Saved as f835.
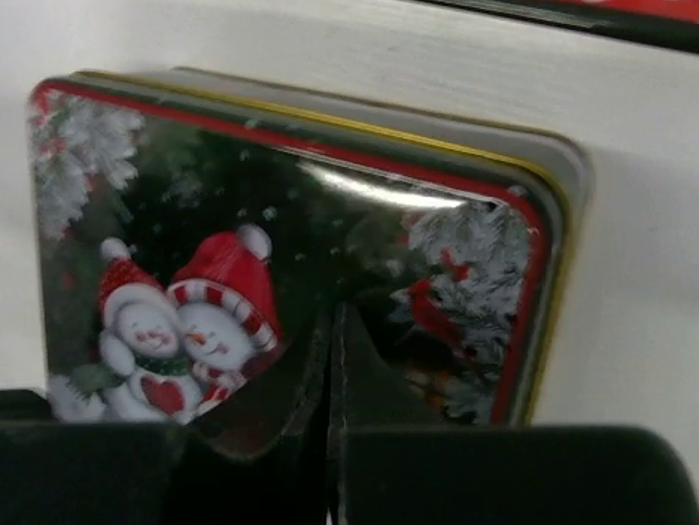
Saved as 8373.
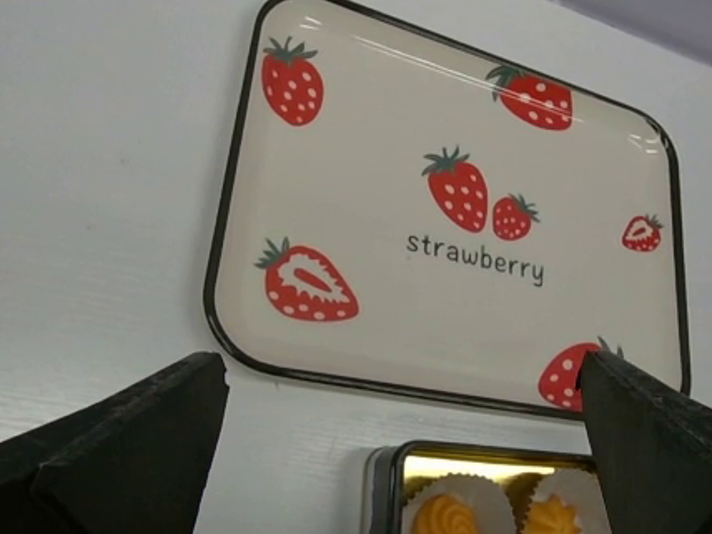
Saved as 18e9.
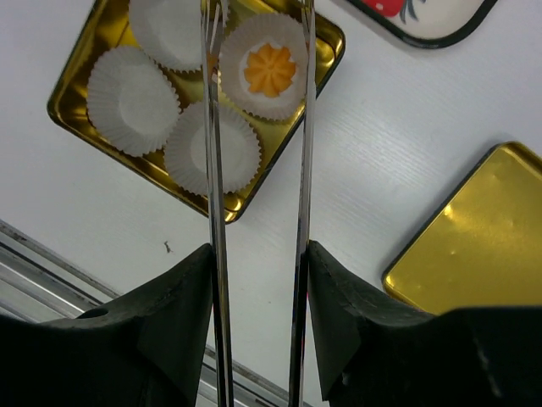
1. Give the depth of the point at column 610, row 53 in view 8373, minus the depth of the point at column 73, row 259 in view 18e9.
8.6 inches.
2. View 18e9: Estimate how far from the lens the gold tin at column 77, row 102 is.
About 10.6 inches.
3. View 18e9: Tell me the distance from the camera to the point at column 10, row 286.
About 13.7 inches.
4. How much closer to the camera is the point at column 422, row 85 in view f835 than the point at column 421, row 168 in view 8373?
10.6 inches.
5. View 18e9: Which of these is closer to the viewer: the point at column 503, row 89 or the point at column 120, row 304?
The point at column 120, row 304.
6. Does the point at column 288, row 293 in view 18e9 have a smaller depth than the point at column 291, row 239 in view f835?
No.
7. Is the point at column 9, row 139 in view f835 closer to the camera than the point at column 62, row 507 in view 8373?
No.
